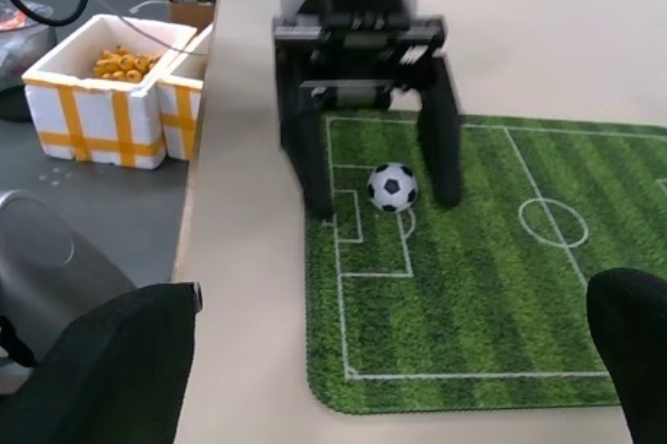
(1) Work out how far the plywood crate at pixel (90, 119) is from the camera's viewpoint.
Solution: Around 56.9 inches.
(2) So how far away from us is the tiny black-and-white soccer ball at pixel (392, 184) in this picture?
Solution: Around 9.7 inches.
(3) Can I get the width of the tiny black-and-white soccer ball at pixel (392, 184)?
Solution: Around 0.8 inches.
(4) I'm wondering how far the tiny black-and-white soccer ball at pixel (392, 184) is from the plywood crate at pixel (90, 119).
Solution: Around 56.6 inches.
